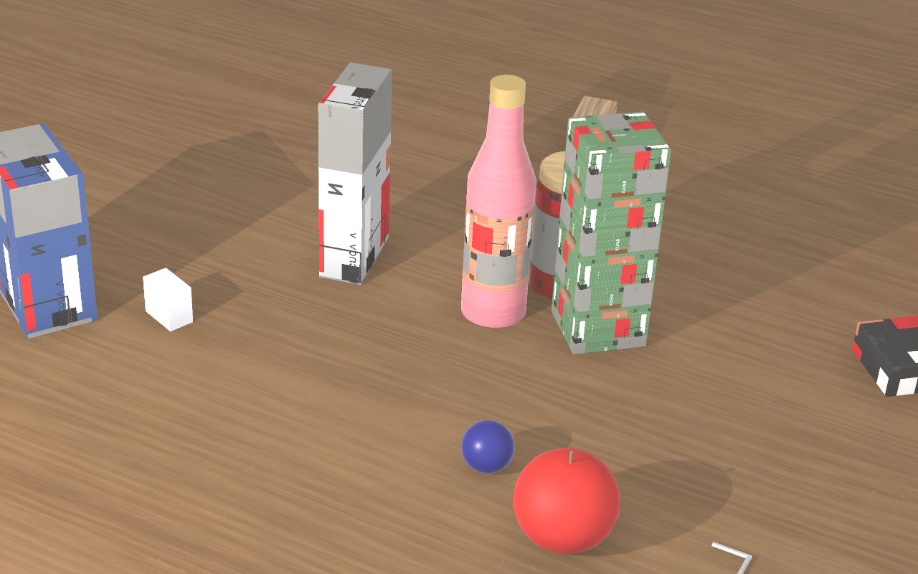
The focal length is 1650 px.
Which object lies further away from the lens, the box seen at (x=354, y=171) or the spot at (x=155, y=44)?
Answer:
spot at (x=155, y=44)
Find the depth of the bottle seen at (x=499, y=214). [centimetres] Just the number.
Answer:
142
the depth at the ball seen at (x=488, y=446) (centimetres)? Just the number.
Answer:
129
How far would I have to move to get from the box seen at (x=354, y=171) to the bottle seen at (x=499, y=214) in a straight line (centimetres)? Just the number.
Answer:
14
